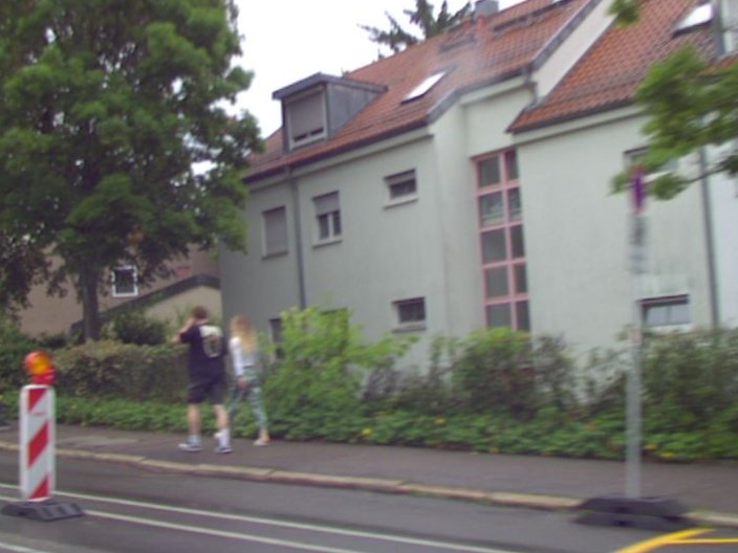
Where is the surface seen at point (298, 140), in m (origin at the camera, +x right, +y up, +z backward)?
(-1.82, 3.30, -26.36)

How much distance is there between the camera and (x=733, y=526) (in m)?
8.33

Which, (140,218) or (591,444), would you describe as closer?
(591,444)

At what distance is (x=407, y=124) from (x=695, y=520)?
15.1 metres

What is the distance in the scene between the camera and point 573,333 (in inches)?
803

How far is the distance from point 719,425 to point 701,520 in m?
2.99

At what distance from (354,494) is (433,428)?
2589 mm

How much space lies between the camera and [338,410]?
13786mm

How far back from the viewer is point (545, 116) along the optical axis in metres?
20.9

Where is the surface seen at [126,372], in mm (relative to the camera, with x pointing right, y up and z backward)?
(-4192, -1604, -17650)

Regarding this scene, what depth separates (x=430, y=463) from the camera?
11.6 metres

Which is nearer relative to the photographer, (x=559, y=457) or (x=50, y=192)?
(x=559, y=457)

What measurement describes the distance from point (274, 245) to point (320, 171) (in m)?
2.62

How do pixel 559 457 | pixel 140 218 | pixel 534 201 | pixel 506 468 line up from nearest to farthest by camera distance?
pixel 506 468 < pixel 559 457 < pixel 140 218 < pixel 534 201

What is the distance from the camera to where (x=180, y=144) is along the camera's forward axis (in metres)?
19.6

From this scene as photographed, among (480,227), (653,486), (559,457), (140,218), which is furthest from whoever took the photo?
(480,227)

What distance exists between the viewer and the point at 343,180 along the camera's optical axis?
24.2 metres

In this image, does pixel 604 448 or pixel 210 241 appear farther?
pixel 210 241

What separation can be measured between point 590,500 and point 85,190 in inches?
576

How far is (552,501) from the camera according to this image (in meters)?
9.31

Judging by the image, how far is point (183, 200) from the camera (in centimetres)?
2014

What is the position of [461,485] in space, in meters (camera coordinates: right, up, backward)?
(0.89, -1.98, -10.21)

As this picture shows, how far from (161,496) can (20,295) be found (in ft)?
61.3
